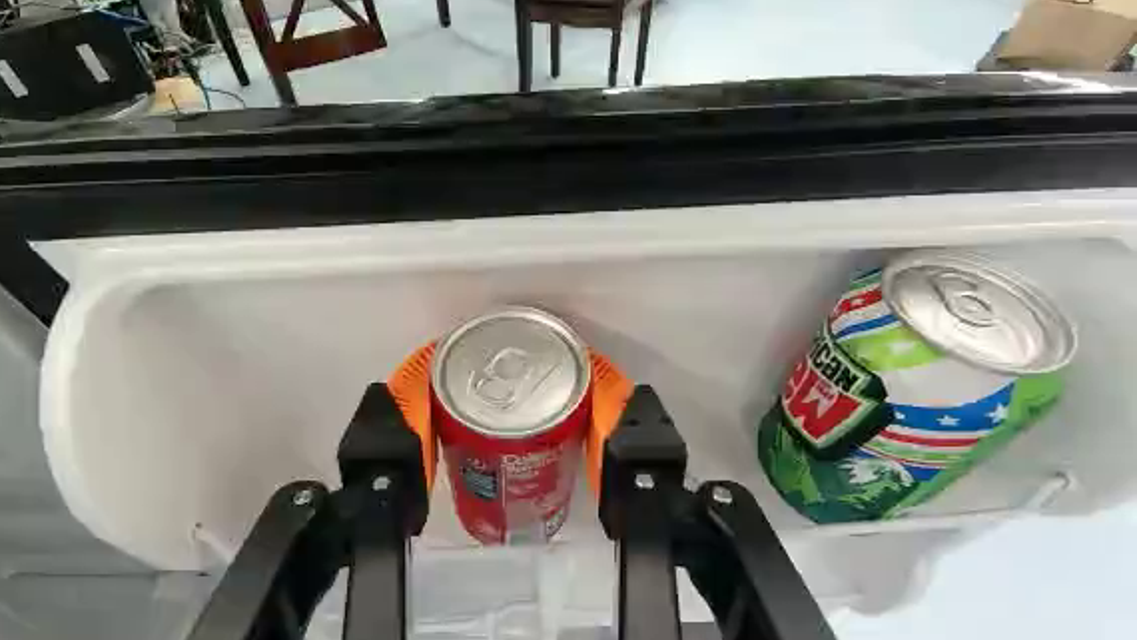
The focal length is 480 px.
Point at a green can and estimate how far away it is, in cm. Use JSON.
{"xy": [940, 355], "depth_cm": 14.0}
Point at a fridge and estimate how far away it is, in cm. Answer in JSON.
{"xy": [132, 325], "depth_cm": 15.5}
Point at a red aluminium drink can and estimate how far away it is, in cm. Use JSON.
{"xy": [509, 367], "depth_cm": 16.0}
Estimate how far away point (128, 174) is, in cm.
14.0
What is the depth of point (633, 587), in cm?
10.0
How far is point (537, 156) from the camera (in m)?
0.140
